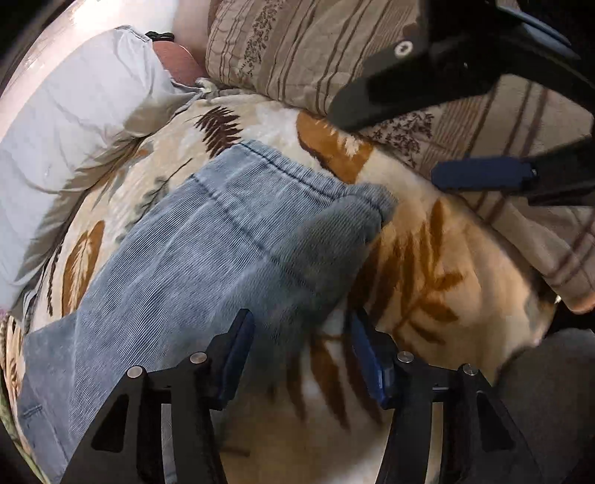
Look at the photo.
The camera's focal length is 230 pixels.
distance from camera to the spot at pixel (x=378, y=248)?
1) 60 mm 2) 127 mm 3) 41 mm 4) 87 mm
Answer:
2
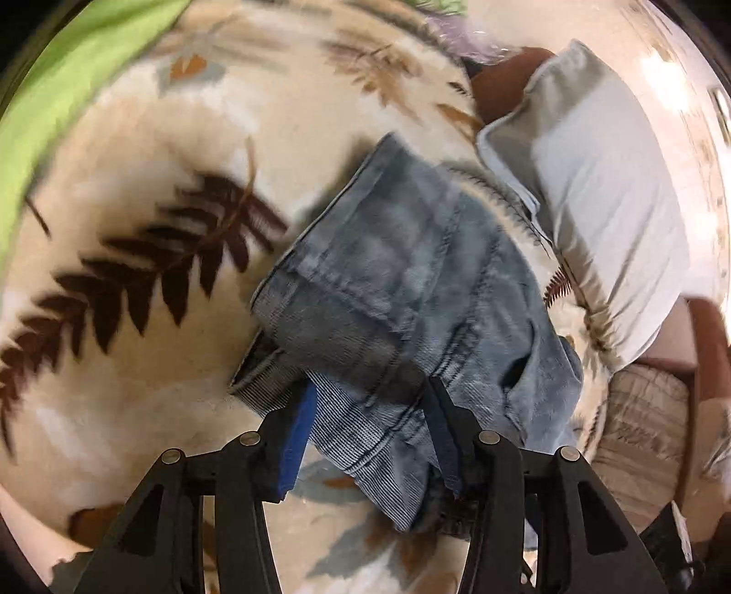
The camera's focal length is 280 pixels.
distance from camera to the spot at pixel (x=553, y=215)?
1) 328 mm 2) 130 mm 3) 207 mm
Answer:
1
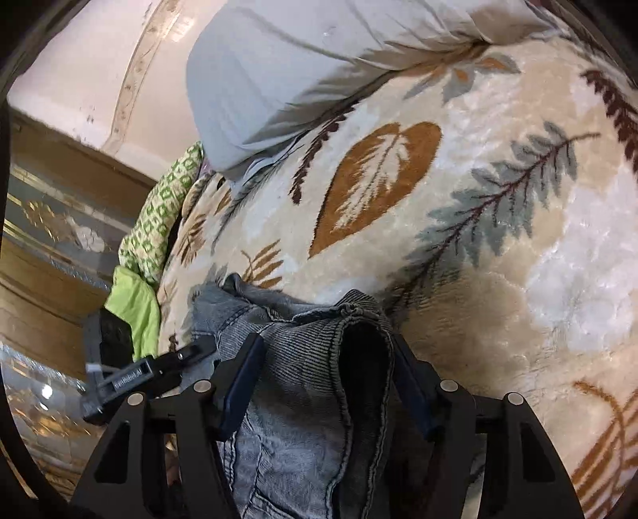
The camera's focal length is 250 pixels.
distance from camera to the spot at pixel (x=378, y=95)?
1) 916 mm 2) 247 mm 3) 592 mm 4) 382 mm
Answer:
2
